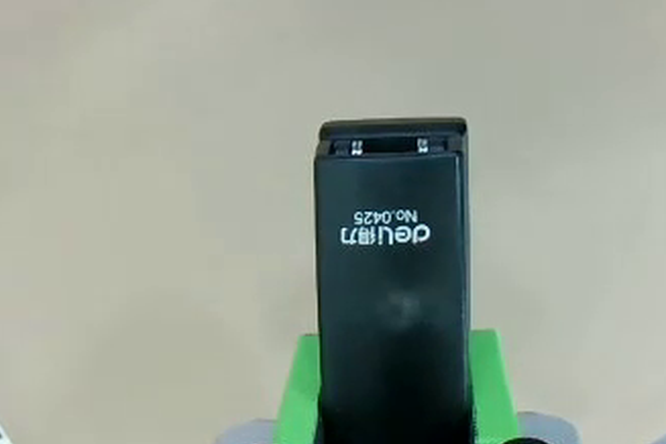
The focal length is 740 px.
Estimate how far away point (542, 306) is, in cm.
46.5
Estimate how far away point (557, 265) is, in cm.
46.2
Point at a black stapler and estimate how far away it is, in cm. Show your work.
Position in the image: (392, 343)
Edge pixels: (320, 373), (470, 368)
Size in the image = sqrt((470 - 320)**2 + (373 - 368)**2) = 150 px
Physical size ~ 2.6 cm
Depth = focal length * physical size / size in the image = 740 * 2.6 / 150 = 12.8 cm
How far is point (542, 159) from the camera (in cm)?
44.8
